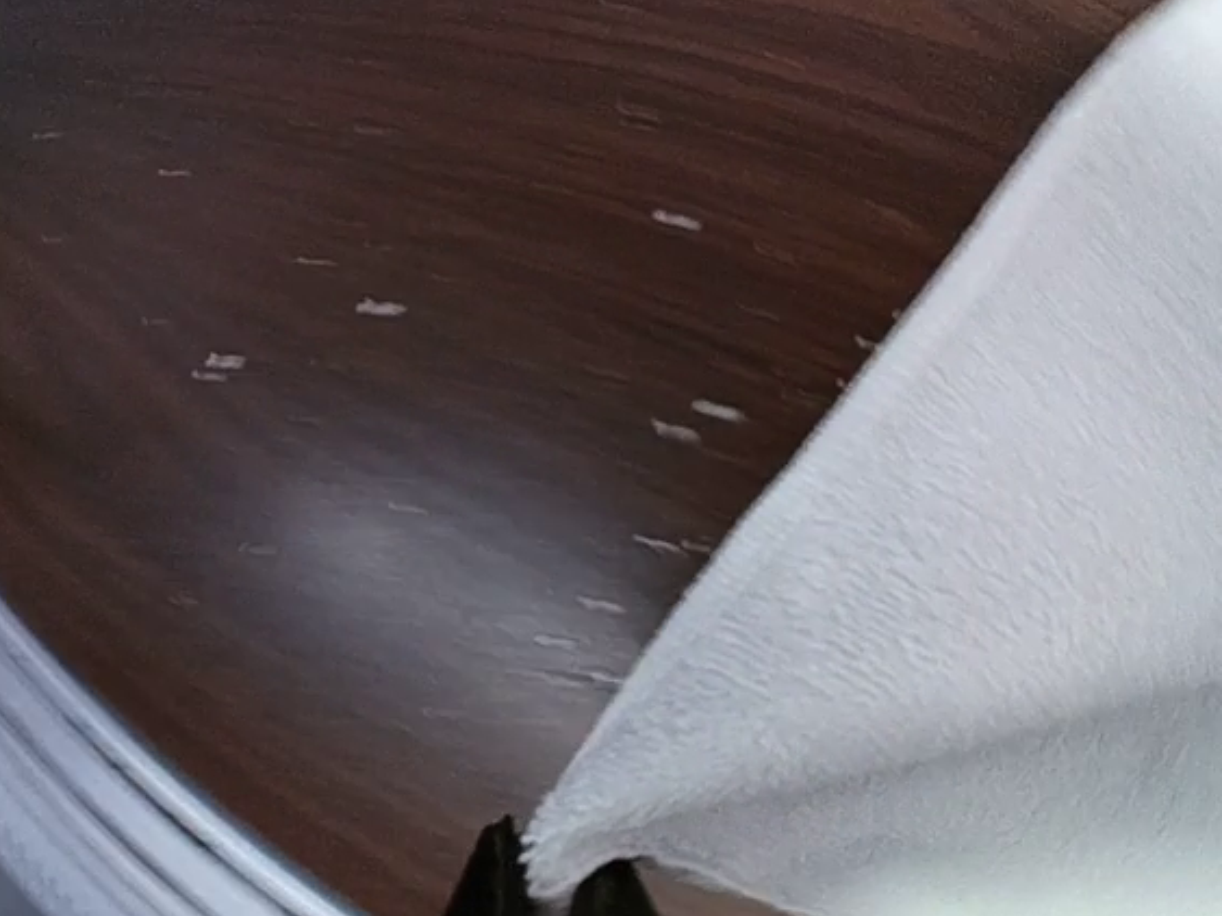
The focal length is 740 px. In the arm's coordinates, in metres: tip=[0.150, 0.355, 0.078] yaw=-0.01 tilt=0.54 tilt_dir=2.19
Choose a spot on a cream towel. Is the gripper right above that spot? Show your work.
Cream towel: pixel (921, 723)
Where the gripper would land: (647, 716)
Offset right in the picture ≈ 0.060 m
Offset up in the picture ≈ 0.000 m
Picture right, in the arm's axes = (cos(yaw), sin(yaw)) = (cos(-0.01), sin(-0.01)) = (1.000, -0.010)
Picture up, in the arm's axes = (-sin(yaw), cos(yaw)) = (0.010, 1.000)
Move = offset right × picture right + offset up × picture up = 0.060 × (1.000, -0.010) + 0.000 × (0.010, 1.000) = (0.060, -0.001) m
Goal = tip + move = (0.150, 0.355) + (0.060, -0.001) = (0.210, 0.354) m
Distance to move = √(0.060² + (-0.001)²) = 0.060 m
Lined up (within 0.02 m)? 0.060 ≥ 0.02, so no
